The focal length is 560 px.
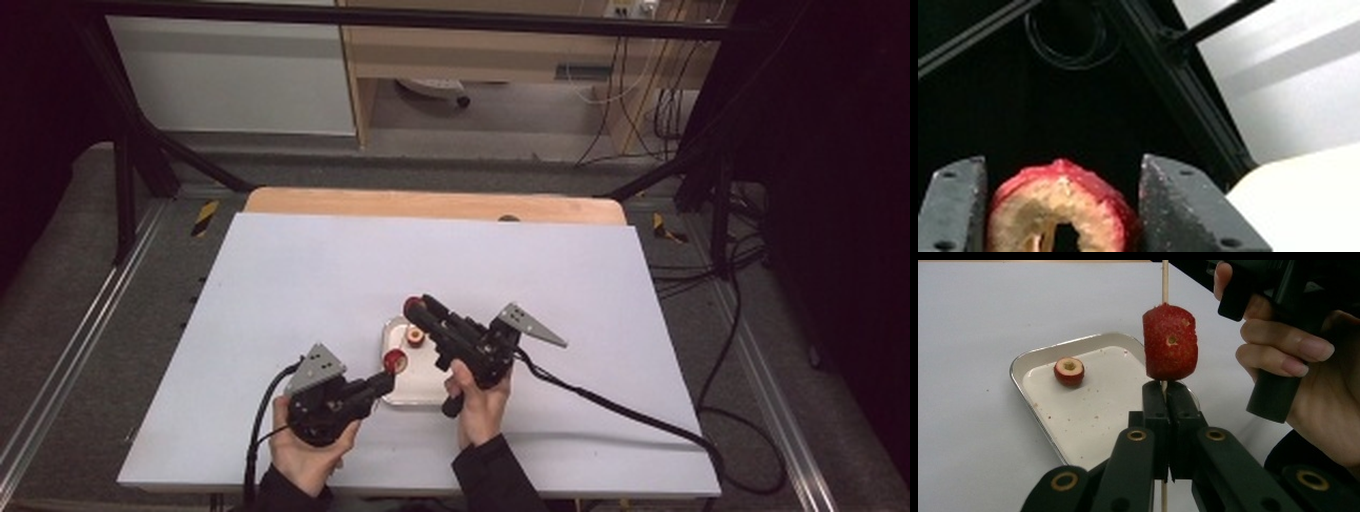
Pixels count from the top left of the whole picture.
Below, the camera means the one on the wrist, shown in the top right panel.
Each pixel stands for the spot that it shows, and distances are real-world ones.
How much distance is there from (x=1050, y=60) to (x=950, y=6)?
275 millimetres

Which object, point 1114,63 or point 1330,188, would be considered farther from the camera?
point 1114,63

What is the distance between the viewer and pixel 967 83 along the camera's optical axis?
4.135 feet

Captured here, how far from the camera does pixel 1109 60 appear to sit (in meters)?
1.462

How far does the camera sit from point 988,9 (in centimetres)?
132.9

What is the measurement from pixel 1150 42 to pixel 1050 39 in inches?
9.68

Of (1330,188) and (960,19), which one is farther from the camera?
(960,19)

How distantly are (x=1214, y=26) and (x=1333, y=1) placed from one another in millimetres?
366

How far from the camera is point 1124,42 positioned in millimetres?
1402

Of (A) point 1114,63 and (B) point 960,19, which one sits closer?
(B) point 960,19

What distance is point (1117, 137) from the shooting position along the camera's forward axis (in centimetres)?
146.9

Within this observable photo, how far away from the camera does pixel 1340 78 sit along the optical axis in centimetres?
161.8

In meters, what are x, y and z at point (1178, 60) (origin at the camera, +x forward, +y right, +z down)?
(1.442, 0.089, -0.159)

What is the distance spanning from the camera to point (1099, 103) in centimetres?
145.6

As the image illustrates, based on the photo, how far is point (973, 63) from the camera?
1.277 meters

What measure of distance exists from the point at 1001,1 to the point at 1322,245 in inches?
43.75

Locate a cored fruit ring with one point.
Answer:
[1063, 245]

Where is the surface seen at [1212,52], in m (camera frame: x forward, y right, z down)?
(1.808, 0.209, -0.220)
